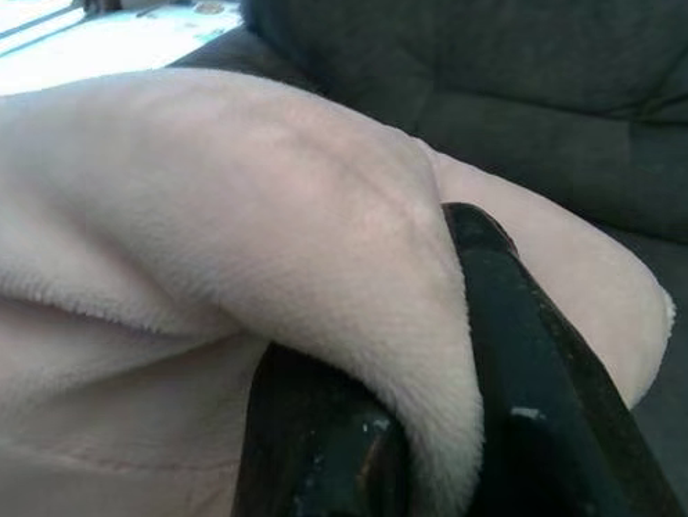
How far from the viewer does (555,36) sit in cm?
61.9

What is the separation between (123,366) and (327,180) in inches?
1.48

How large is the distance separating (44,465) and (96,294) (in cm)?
3.4

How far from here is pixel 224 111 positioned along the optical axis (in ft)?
0.21

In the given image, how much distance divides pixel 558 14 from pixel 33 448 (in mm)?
673

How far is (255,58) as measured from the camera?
0.74 m

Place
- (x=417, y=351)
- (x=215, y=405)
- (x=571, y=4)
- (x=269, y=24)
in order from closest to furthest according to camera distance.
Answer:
(x=417, y=351) < (x=215, y=405) < (x=571, y=4) < (x=269, y=24)

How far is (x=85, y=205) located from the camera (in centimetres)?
6.5

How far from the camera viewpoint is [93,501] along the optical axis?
0.283 feet

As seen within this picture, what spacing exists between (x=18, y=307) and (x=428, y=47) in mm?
662

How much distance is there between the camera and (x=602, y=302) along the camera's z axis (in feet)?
0.32

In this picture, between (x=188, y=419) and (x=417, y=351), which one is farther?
(x=188, y=419)

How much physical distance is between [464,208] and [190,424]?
56 millimetres

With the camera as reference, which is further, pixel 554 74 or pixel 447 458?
pixel 554 74

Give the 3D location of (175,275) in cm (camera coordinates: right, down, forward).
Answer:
(-1.9, 0.2, 6.1)

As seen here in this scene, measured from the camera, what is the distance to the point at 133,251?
6.3 centimetres

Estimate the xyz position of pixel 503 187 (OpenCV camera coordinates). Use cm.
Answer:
(3.2, -1.4, 11.4)

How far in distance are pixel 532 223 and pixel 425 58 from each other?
2.022 feet

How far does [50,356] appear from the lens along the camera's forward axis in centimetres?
7.3

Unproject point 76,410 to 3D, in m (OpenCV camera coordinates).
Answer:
(-0.038, 0.022, 0.078)

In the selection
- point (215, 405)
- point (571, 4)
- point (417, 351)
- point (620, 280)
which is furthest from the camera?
point (571, 4)

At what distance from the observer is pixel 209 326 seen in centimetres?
6.4

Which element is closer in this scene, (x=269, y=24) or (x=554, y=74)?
(x=554, y=74)
